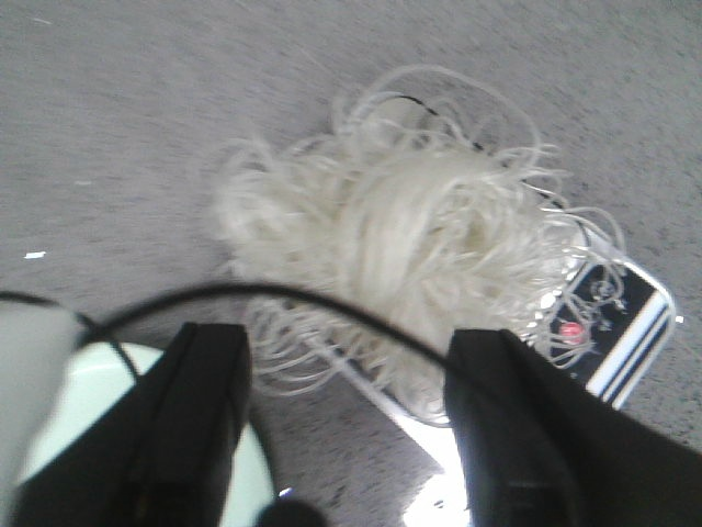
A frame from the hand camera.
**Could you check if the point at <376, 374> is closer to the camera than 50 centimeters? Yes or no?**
yes

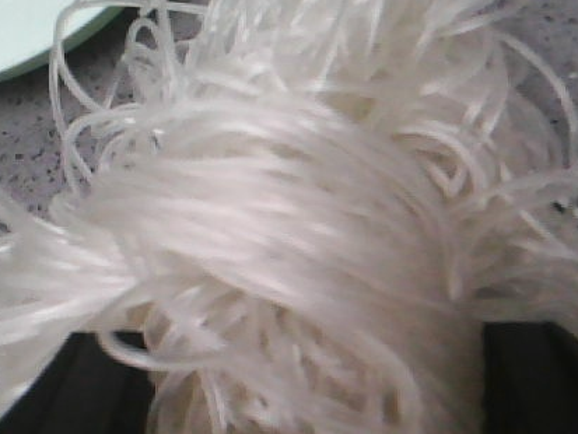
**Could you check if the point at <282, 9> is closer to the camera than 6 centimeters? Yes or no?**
no

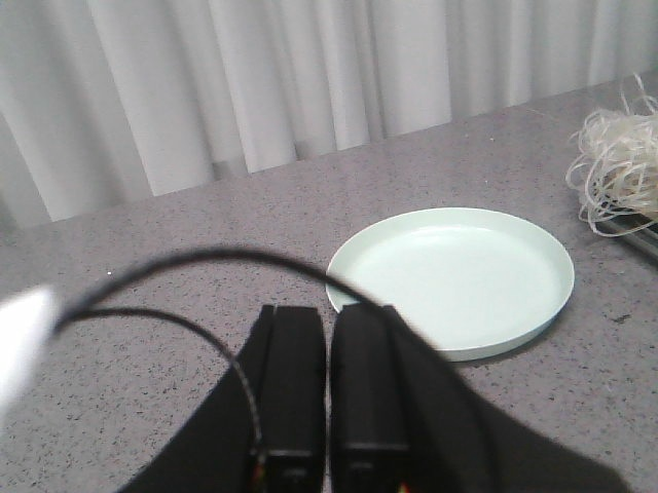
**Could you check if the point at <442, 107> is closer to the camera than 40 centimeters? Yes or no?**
no

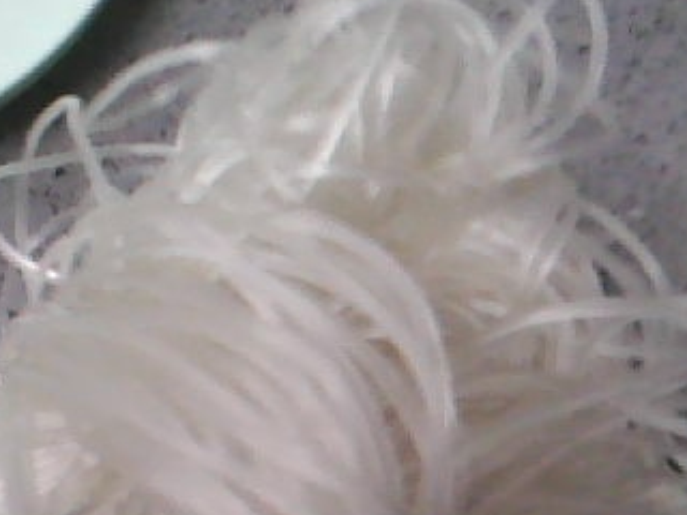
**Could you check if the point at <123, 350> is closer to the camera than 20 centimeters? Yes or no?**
yes

